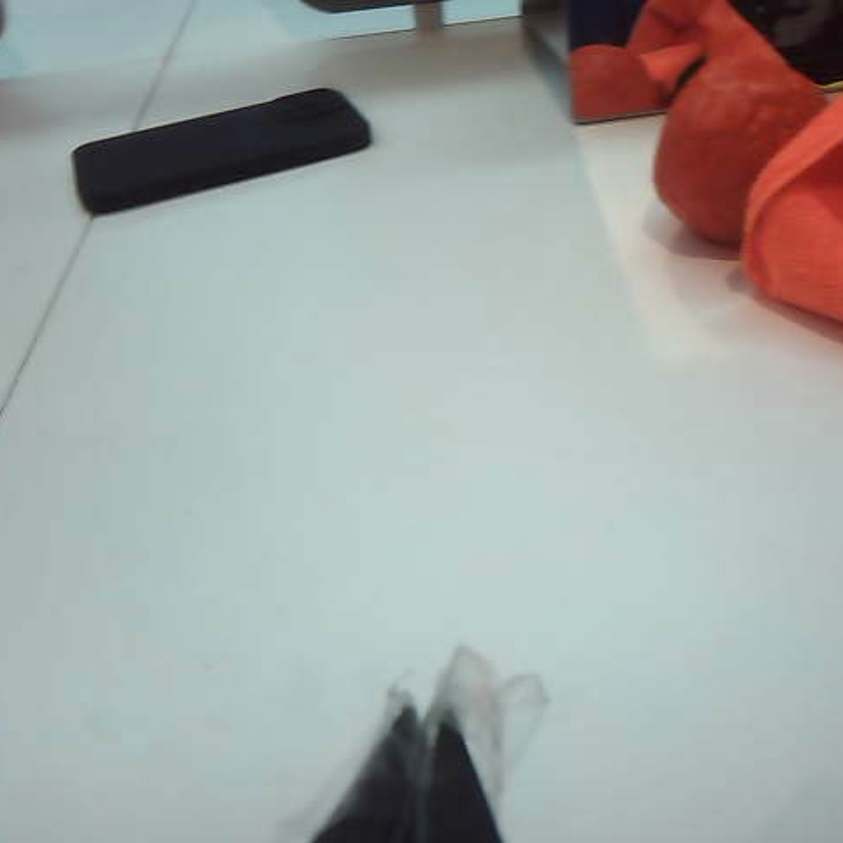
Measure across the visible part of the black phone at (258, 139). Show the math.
Real size ≈ 16.1 cm
Edge pixels: (76, 183), (361, 115)
Size in the image = √((361 − 76)² + (183 − 115)²) = 293 px
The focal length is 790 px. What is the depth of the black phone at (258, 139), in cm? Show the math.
Depth = focal length × real size ÷ size in the image = 790 × 16.1 ÷ 293 = 43.4 cm
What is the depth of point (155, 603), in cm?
23.4
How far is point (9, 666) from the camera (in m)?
0.222
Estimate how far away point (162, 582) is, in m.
0.239
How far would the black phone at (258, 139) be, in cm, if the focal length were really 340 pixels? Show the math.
Depth = focal length × real size ÷ size in the image = 340 × 16.1 ÷ 293 = 18.7 cm
